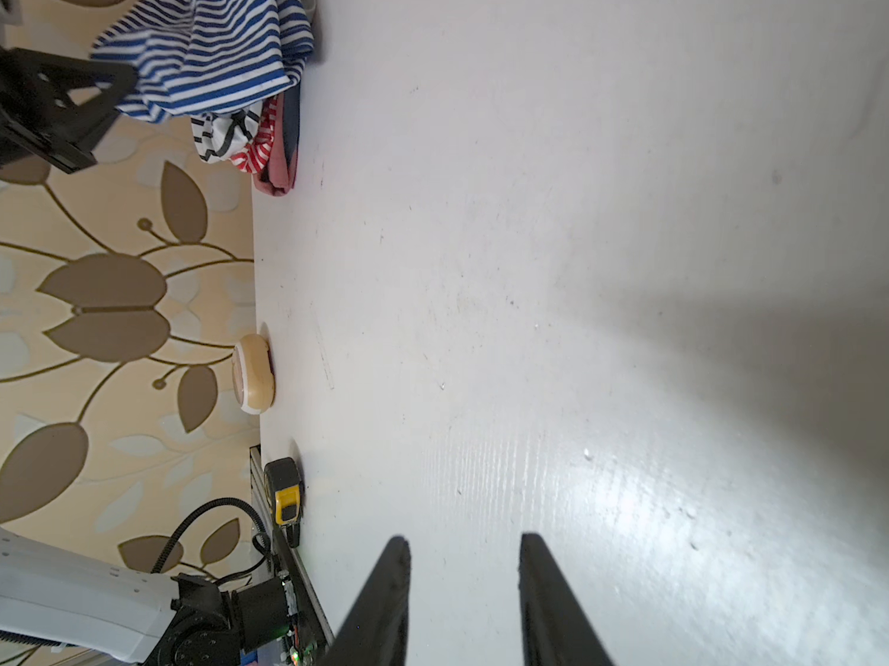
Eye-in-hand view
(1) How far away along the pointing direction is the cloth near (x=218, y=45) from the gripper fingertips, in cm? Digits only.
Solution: 33.7
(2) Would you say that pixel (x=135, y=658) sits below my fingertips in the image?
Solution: yes
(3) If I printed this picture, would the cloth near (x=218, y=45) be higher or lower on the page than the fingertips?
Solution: higher
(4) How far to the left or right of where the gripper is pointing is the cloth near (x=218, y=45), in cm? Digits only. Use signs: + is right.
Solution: -20.2
